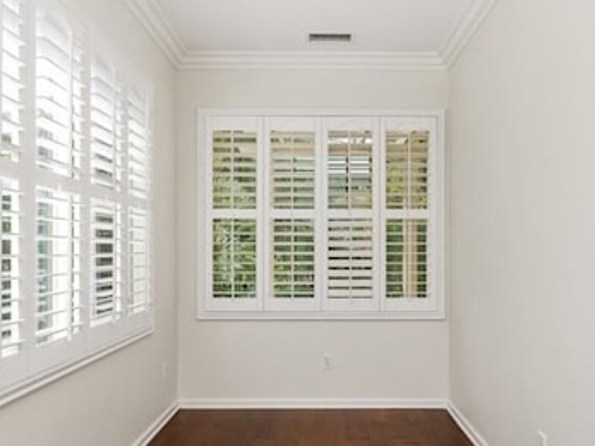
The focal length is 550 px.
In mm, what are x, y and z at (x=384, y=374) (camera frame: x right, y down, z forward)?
(663, 1145, 4097)

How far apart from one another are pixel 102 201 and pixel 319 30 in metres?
1.86

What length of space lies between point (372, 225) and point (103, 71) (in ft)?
7.03

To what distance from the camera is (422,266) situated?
4.12 metres

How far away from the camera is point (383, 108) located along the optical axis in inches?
165

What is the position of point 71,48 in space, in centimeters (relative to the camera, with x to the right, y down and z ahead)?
(-96, -73, 244)

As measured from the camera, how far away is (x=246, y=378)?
4136 millimetres

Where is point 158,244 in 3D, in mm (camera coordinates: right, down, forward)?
(-914, 147, 3721)

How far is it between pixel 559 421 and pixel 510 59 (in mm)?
1761

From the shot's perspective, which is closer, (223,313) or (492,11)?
(492,11)

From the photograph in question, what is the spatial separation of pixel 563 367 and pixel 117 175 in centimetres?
233

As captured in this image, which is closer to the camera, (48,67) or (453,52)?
(48,67)

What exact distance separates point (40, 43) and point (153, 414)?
236 cm

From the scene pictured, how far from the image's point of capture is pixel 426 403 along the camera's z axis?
4063 mm

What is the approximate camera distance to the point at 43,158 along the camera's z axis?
2.19 meters

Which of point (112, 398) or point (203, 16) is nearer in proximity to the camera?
point (112, 398)

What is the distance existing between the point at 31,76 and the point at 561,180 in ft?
6.71

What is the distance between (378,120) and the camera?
13.7ft

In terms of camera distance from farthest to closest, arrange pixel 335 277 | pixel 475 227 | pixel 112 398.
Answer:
pixel 335 277, pixel 475 227, pixel 112 398

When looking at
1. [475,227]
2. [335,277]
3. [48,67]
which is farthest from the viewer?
[335,277]

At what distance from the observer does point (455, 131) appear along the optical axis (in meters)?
3.95

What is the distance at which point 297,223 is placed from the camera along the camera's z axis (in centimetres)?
416

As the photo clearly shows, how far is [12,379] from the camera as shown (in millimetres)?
1914
